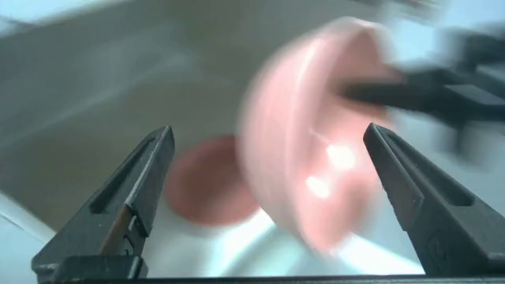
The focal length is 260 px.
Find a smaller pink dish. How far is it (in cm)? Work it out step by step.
Location: (209, 196)
Opposite edges: (166, 201), (240, 175)
Size in the image = sqrt((240 - 166)^2 + (201 - 175)^2) = 78 px
Real size: about 10.7 cm
Depth = focal length * real size / size in the image = 260 * 10.7 / 78 = 35.7 cm
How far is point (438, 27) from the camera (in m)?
0.268
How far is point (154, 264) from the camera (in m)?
0.301
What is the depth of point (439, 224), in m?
0.077
